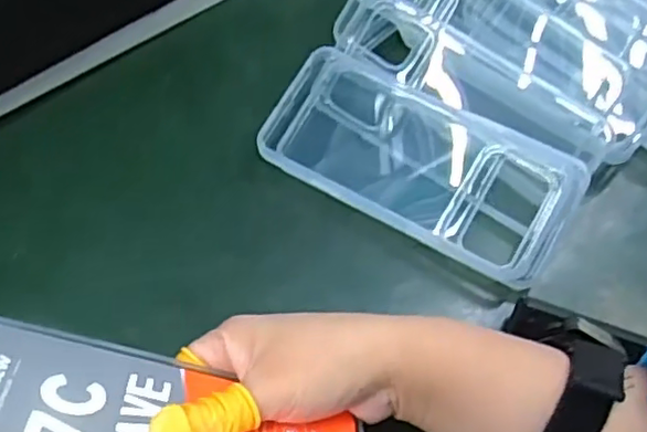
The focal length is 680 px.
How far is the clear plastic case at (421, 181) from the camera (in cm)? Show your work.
Edge pixels: (285, 93), (562, 232)
Actual span ≈ 17.6 cm
Apparent span = √((562 - 285)² + (232 - 93)²) = 310 px
Distance = focal length × actual span / apparent span = 680 × 17.6 / 310 = 38.6 cm
